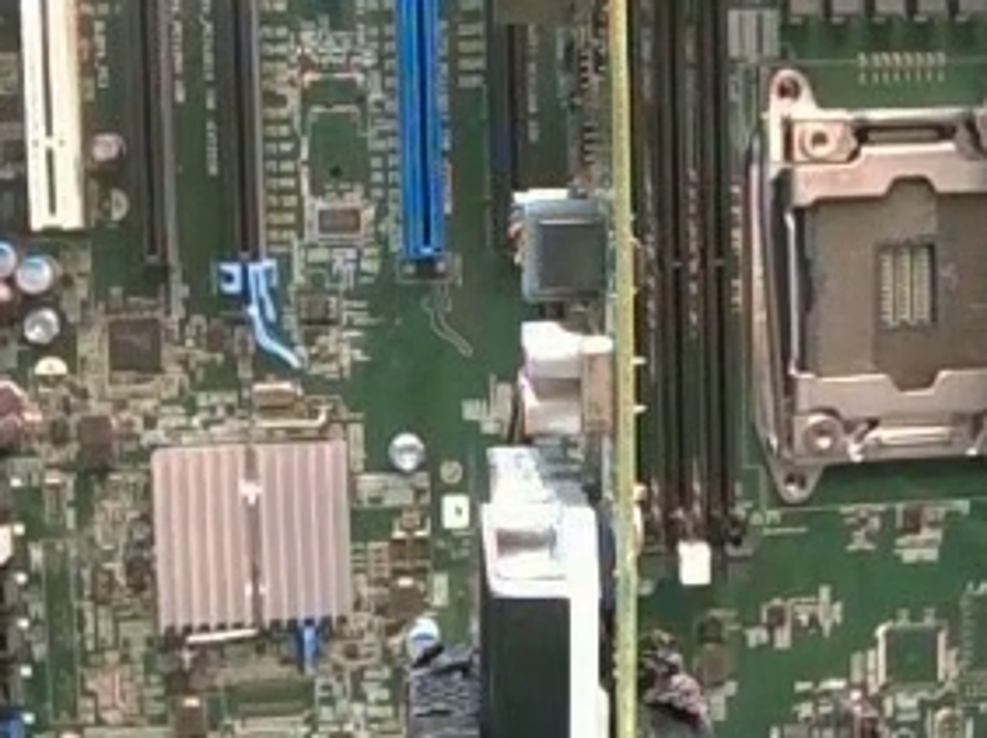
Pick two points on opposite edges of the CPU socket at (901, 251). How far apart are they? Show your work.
Physical size ≈ 8.4 cm
Edges: (899, 111), (904, 461)
Size in pixels = sqrt((904 - 899)^2 + (461 - 111)^2) = 350 px
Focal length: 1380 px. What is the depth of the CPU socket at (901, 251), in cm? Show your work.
Depth = focal length * physical size / size in pixels = 1380 * 8.4 / 350 = 33.1 cm
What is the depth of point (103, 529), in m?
0.318
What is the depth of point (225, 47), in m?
0.313
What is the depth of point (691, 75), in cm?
32.2
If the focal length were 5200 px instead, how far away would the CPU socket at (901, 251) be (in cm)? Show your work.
Depth = focal length * physical size / size in pixels = 5200 * 8.4 / 350 = 124.8 cm
